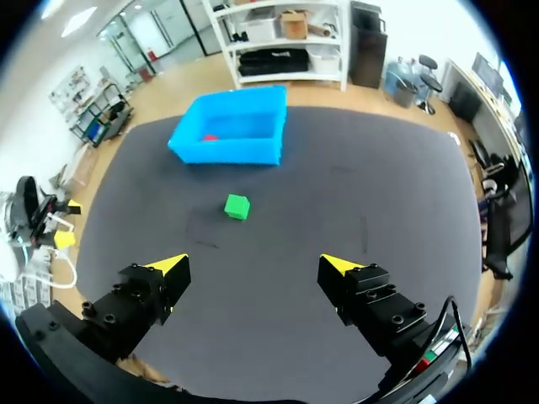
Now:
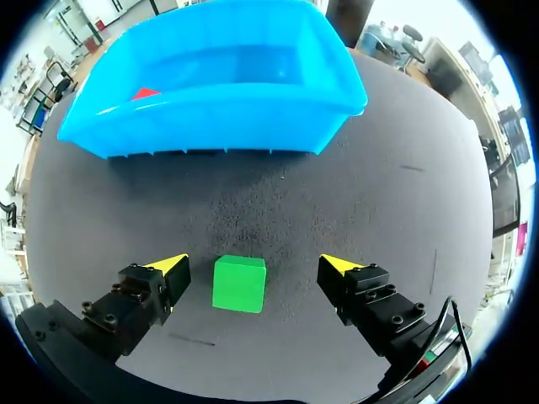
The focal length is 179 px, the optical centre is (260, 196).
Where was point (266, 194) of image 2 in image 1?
[257, 180]
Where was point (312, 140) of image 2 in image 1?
[273, 158]
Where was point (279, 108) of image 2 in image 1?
[255, 147]
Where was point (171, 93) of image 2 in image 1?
[224, 141]
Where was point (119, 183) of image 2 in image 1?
[194, 175]
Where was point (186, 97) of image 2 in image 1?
[228, 143]
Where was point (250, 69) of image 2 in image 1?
[259, 128]
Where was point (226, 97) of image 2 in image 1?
[239, 144]
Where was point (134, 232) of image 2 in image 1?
[199, 194]
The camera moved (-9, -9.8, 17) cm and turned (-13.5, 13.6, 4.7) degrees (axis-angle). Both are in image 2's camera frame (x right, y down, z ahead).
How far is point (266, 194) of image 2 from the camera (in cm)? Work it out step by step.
Same point in image 1: (257, 180)
Lens distortion: small
With the camera's turn undone = (257, 180) rotated by (13.5, -13.6, -4.7) degrees = (209, 136)
Shift in y = 136 - 194 = -58 px
Pixels from centre = 136 - 196 = -60 px
Depth = (focal length × move down - pixels from centre × move ahead) / shift = (179 × (-9.8) - (-60) × 17) / (-58) = (-1754.2 - (-1020)) / (-58) = -734.2 / (-58) = 12.7 cm
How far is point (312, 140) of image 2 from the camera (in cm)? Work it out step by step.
Same point in image 1: (273, 158)
Lens distortion: small
With the camera's turn undone = (273, 158) rotated by (13.5, -13.6, -4.7) degrees = (224, 110)
Shift in x = 224 - 312 = -88 px
Pixels from centre = 224 - 260 = -36 px
Depth = (focal length × move right - pixels from centre × move ahead) / shift = (179 × (-9) - (-36) × 17) / (-88) = (-1611 - (-612)) / (-88) = -999 / (-88) = 11.4 cm
